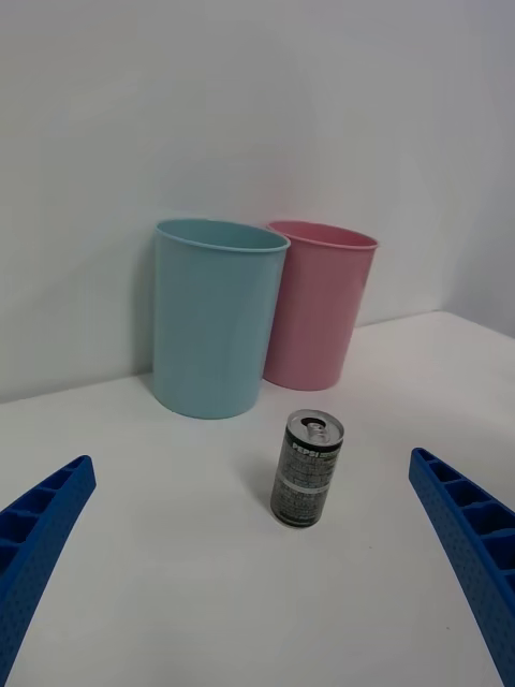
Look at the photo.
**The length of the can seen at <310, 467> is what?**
11.2cm

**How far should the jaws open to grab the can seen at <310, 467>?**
5.2cm

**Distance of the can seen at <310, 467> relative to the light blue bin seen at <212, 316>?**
20.5cm

